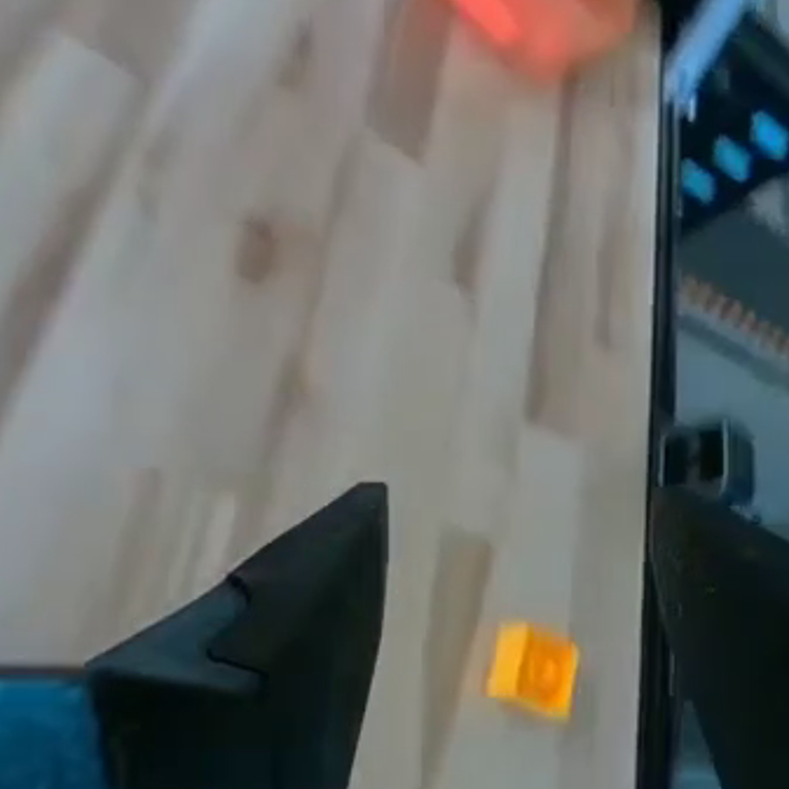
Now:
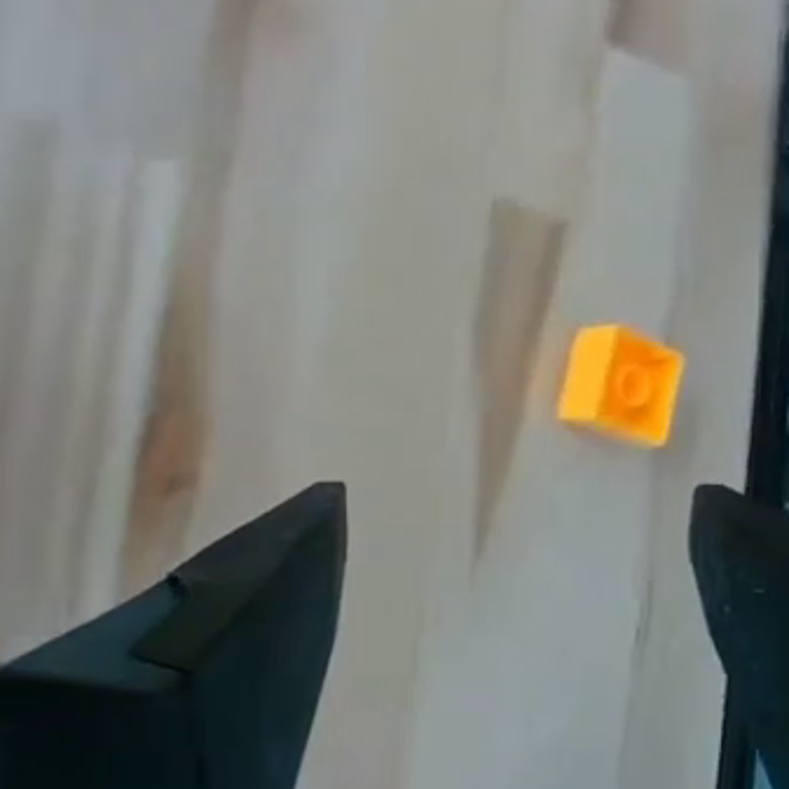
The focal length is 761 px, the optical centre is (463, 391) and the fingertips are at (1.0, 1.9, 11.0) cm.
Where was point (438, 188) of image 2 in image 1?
[404, 521]
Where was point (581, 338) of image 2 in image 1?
[503, 632]
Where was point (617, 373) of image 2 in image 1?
[529, 661]
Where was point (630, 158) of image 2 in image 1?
[539, 499]
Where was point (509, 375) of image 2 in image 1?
[451, 665]
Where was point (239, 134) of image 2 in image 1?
[276, 478]
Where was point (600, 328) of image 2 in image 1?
[516, 625]
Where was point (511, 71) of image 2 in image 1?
[456, 439]
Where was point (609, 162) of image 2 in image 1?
[524, 502]
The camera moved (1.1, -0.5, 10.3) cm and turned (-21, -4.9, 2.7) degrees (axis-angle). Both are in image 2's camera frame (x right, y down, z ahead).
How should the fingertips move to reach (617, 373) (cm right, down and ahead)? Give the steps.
In image 1: (529, 661)
Lens distortion: small
Without the rotation = (529, 661) rotated by (21, 4.9, -2.7) degrees = (596, 368)
Parallax in x = 596 - 617 = -21 px
Pixels from centre = 596 - 463 = 133 px
Depth = (focal length · move right - pixels from centre · move ahead) / parallax = (761 · 1.1 - 133 · 10.3) / (-21) = (837.1 - 1369.9) / (-21) = -532.8 / (-21) = 25.4 cm
Right of the camera = (x - centre x) · depth / focal length = (617 - 463) · 25.4 / 761 = 5.1 cm
Down from the camera = (y - centre y) · depth / focal length = (373 - 391) · 25.4 / 761 = -0.6 cm
Offset = (right, down, depth) - fingertips = (5.1, -0.6, 25.4) - (1.0, 1.9, 11.0) = (4.1, -2.5, 14.4) cm
Would closing now pinch that exact spot? no
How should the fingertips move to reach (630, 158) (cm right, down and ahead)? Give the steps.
In image 1: (539, 499)
Lens distortion: small
Without the rotation = (539, 499) rotated by (21, 4.9, -2.7) degrees = (606, 210)
Parallax in y = 210 - 158 = 52 px
Pixels from centre = 210 - 391 = -181 px
Depth = (focal length · move down - pixels from centre · move ahead) / parallax = (761 · (-0.5) - (-181) · 10.3) / 52 = (-380.5 - (-1864.3)) / 52 = 1483.8 / 52 = 28.5 cm
Right of the camera = (x - centre x) · depth / focal length = (630 - 463) · 28.5 / 761 = 6.3 cm
Down from the camera = (y - centre y) · depth / focal length = (158 - 391) · 28.5 / 761 = -8.7 cm
Offset = (right, down, depth) - fingertips = (6.3, -8.7, 28.5) - (1.0, 1.9, 11.0) = (5.3, -10.6, 17.5) cm
Would closing now pinch that exact spot? no
